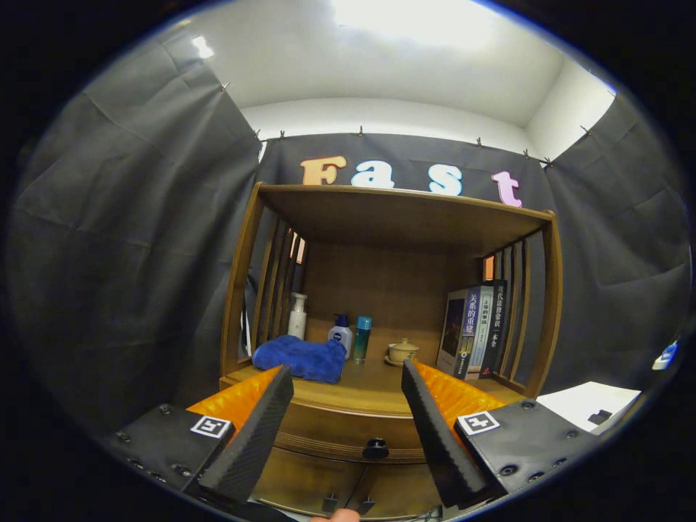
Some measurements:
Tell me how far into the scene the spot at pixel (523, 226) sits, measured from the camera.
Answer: 371 mm
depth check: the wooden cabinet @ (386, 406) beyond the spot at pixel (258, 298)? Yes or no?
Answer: no
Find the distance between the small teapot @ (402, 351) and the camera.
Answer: 550 mm
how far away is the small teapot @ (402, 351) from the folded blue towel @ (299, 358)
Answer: 284 mm
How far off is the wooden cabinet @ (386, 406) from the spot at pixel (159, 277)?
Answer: 823 mm
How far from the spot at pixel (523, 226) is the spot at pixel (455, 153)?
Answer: 1172 mm
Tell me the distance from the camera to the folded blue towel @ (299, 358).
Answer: 392 mm
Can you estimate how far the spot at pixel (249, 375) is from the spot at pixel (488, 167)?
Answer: 1661 mm
